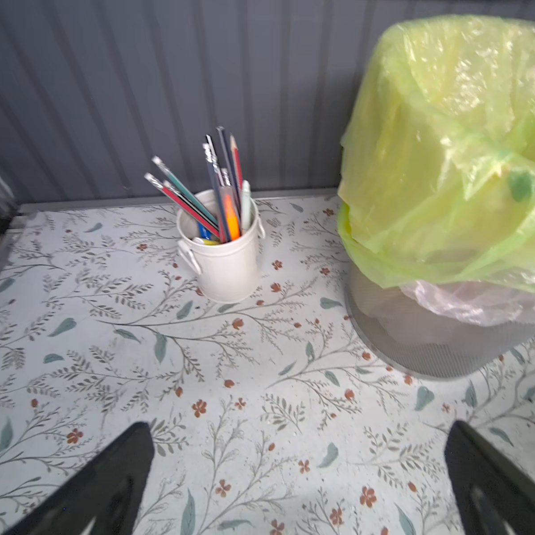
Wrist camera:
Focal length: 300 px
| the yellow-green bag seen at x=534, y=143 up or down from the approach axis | up |
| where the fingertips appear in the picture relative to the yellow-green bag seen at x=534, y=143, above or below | below |
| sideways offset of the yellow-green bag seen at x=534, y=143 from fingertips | right 9.9 inches |
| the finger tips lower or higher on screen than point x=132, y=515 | higher |
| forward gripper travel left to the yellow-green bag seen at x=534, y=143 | 10.9 inches |
